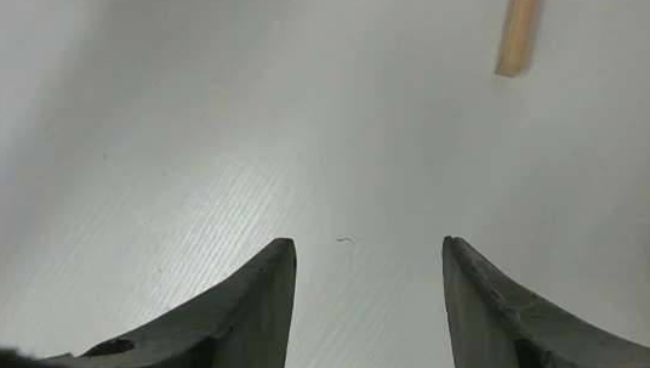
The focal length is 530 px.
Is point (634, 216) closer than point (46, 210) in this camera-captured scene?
Yes

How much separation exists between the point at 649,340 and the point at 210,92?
1.032 feet

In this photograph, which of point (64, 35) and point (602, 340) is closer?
point (602, 340)

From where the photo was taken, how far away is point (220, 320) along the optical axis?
0.09m

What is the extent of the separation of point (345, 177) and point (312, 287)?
2.81 inches

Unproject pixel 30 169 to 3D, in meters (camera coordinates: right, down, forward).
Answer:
(-0.193, -0.010, 0.363)

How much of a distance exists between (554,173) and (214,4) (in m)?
0.25

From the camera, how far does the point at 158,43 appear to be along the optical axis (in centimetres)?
35.9

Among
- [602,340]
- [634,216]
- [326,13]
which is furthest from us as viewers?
[326,13]

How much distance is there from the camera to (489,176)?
0.32 meters

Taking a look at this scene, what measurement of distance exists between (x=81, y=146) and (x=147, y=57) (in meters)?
0.07

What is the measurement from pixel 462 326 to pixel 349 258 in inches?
8.41

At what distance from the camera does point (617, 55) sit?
314mm

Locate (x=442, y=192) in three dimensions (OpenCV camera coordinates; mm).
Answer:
(74, 5, 323)

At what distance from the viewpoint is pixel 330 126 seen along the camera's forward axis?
33.7 centimetres

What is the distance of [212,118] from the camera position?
348 mm

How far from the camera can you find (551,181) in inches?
12.36

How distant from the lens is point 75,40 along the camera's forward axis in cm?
36.7

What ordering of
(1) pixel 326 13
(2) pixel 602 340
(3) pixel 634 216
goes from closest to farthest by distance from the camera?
(2) pixel 602 340 < (3) pixel 634 216 < (1) pixel 326 13

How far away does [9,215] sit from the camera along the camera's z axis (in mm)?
362

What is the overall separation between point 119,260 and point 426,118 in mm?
217

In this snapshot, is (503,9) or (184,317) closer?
(184,317)

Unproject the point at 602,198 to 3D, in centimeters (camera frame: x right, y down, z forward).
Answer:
(17.1, 0.9, 30.8)
